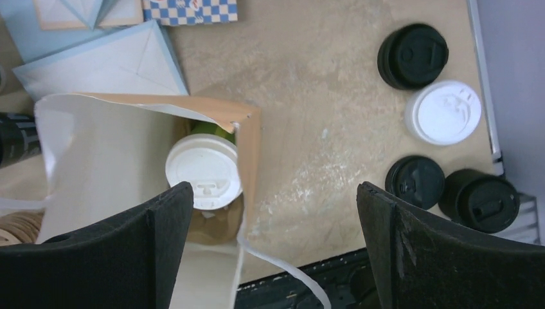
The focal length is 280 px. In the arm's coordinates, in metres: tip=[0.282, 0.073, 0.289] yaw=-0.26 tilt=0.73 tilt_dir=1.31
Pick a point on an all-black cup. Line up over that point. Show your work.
All-black cup: pixel (479, 202)
Spot straight below the gripper: (277, 138)
Gap right in the image ≈ 0.288 m
Gap up in the image ≈ -0.085 m
Image right, in the arm's axes = (cos(yaw), sin(yaw)) = (cos(-0.26), sin(-0.26)) = (0.966, -0.257)
Image up, in the arm's axes = (-sin(yaw), cos(yaw)) = (0.257, 0.966)
Move = gap right × image right + gap up × image up = 0.288 × (0.966, -0.257) + (-0.085) × (0.257, 0.966) = (0.256, -0.156) m
Target = tip + move = (0.282, 0.073) + (0.256, -0.156) = (0.538, -0.083) m
Length of the move = √(0.256² + (-0.156)²) = 0.300 m
Already lined up (within 0.02 m)? 0.300 ≥ 0.02, so no
